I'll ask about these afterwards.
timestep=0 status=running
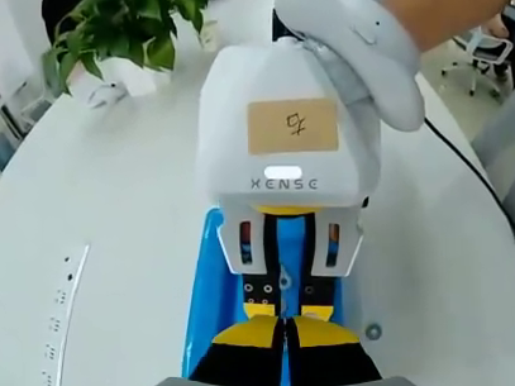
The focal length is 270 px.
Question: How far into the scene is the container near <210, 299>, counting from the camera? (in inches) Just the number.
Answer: 9.0

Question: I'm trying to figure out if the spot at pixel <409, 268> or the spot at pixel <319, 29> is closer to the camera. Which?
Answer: spot at pixel <319, 29>

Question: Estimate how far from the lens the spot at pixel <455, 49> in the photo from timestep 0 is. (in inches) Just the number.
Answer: 75.9

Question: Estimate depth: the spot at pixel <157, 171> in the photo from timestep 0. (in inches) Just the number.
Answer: 15.2

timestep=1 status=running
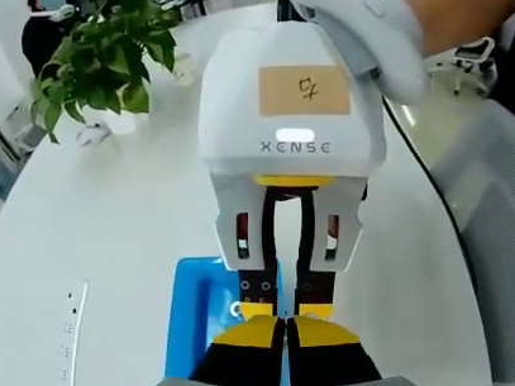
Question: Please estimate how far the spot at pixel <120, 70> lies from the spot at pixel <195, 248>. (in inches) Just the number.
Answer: 13.0

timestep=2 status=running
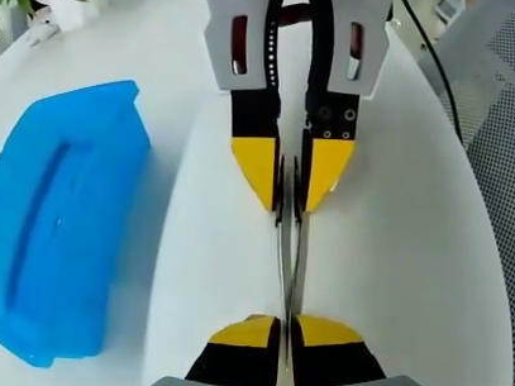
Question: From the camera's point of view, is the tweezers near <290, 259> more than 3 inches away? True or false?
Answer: True.

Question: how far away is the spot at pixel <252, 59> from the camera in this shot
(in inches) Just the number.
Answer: 4.2

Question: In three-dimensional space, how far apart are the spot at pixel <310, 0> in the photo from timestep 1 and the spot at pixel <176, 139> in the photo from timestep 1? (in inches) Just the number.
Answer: 20.3

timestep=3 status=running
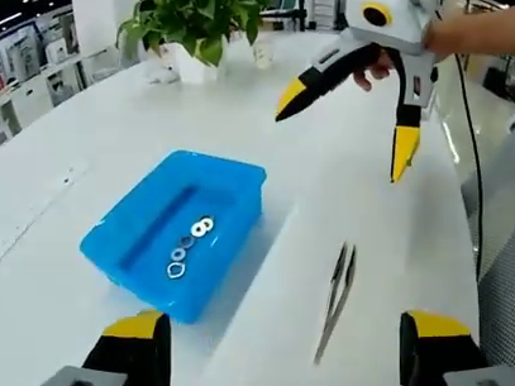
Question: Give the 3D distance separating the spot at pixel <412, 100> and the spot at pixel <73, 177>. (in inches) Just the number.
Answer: 19.5

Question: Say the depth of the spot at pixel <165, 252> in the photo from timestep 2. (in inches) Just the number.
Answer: 5.6

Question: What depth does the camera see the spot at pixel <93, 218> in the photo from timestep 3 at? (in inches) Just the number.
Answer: 12.0

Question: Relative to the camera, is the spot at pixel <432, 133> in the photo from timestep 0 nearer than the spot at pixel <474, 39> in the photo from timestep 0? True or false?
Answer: True.

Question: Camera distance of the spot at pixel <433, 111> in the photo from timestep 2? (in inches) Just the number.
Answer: 7.7

